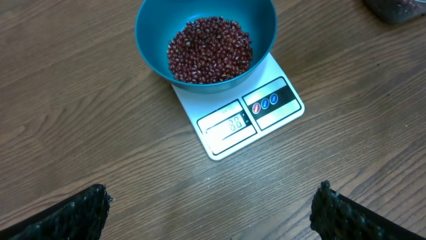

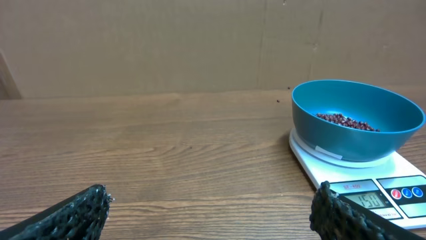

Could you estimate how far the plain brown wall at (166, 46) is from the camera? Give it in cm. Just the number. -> 54.9
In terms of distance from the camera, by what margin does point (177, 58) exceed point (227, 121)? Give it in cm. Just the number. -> 10.1
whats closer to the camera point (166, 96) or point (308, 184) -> point (308, 184)
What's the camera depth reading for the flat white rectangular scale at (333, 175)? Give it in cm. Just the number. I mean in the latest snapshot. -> 29.6
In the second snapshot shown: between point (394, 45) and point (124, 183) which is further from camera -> point (394, 45)
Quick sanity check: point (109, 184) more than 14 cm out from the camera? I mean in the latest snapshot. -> Yes.
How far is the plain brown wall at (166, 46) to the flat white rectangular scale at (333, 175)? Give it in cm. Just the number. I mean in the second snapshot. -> 46.2
